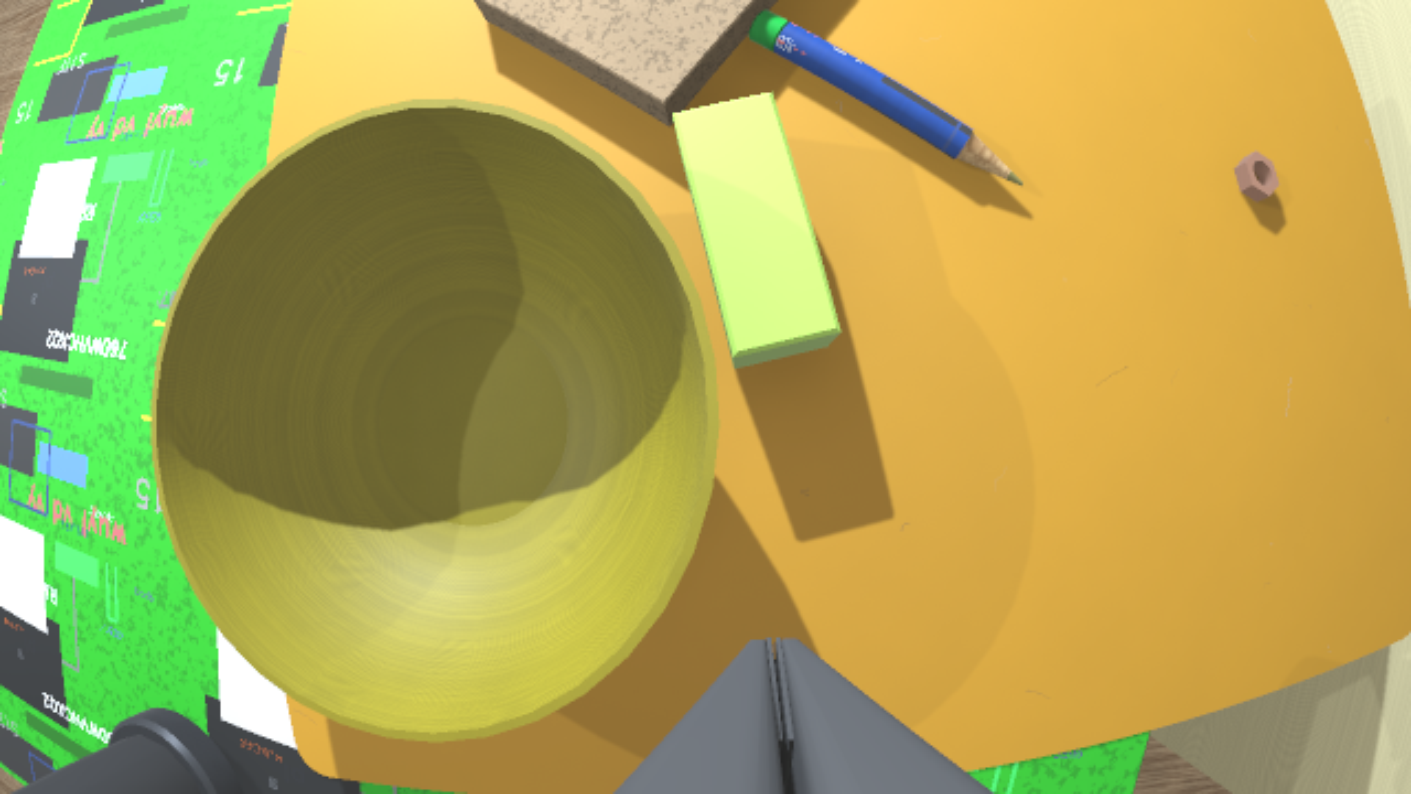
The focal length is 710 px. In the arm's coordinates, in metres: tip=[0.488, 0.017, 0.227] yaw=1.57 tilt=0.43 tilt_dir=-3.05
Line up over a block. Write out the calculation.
Block: pixel (755, 230)
Spot straight below the gripper: (753, 543)
Gap right in the picture: about 0.001 m
Gap up in the picture: about 0.105 m
Picture right, in the arm's axes = (cos(yaw), sin(yaw)) = (cos(1.57), sin(1.57)) = (0.001, 1.000)
Picture up, in the arm's axes = (-sin(yaw), cos(yaw)) = (-1.000, 0.001)
Move = gap right * picture right + gap up * picture up = 0.001 * (0.001, 1.000) + 0.105 * (-1.000, 0.001) = (-0.105, 0.001) m
Goal = tip + move = (0.488, 0.017) + (-0.105, 0.001) = (0.383, 0.018) m
Length of the move = sqrt((-0.105)^2 + 0.001^2) = 0.105 m
Lined up before moving (within 0.02 m)? 0.105 >= 0.02, so no
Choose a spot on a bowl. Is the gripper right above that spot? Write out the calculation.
Bowl: pixel (435, 420)
Spot straight below the gripper: (753, 543)
Gap right in the picture: about -0.121 m
Gap up in the picture: about 0.046 m
Picture right, in the arm's axes = (cos(yaw), sin(yaw)) = (cos(1.57), sin(1.57)) = (0.001, 1.000)
Picture up, in the arm's axes = (-sin(yaw), cos(yaw)) = (-1.000, 0.001)
Move = gap right * picture right + gap up * picture up = -0.121 * (0.001, 1.000) + 0.046 * (-1.000, 0.001) = (-0.046, -0.121) m
Goal = tip + move = (0.488, 0.017) + (-0.046, -0.121) = (0.442, -0.104) m
Length of the move = sqrt((-0.046)^2 + (-0.121)^2) = 0.129 m
Lined up (within 0.02 m)? 0.129 >= 0.02, so no
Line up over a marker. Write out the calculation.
Marker: pixel (876, 91)
Spot straight below the gripper: (753, 543)
Gap right in the picture: about 0.049 m
Gap up in the picture: about 0.169 m
Picture right, in the arm's axes = (cos(yaw), sin(yaw)) = (cos(1.57), sin(1.57)) = (0.001, 1.000)
Picture up, in the arm's axes = (-sin(yaw), cos(yaw)) = (-1.000, 0.001)
Move = gap right * picture right + gap up * picture up = 0.049 * (0.001, 1.000) + 0.169 * (-1.000, 0.001) = (-0.169, 0.049) m
Goal = tip + move = (0.488, 0.017) + (-0.169, 0.049) = (0.319, 0.066) m
Length of the move = sqrt((-0.169)^2 + 0.049^2) = 0.176 m
Lined up before moving (within 0.02 m)? 0.176 >= 0.02, so no
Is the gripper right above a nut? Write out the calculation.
Nut: pixel (1264, 177)
Spot straight below the gripper: (753, 543)
Gap right in the picture: about 0.244 m
Gap up in the picture: about 0.154 m
Picture right, in the arm's axes = (cos(yaw), sin(yaw)) = (cos(1.57), sin(1.57)) = (0.001, 1.000)
Picture up, in the arm's axes = (-sin(yaw), cos(yaw)) = (-1.000, 0.001)
Move = gap right * picture right + gap up * picture up = 0.244 * (0.001, 1.000) + 0.154 * (-1.000, 0.001) = (-0.154, 0.244) m
Goal = tip + move = (0.488, 0.017) + (-0.154, 0.244) = (0.334, 0.261) m
Length of the move = sqrt((-0.154)^2 + 0.244^2) = 0.289 m
Lined up (within 0.02 m)? 0.289 >= 0.02, so no
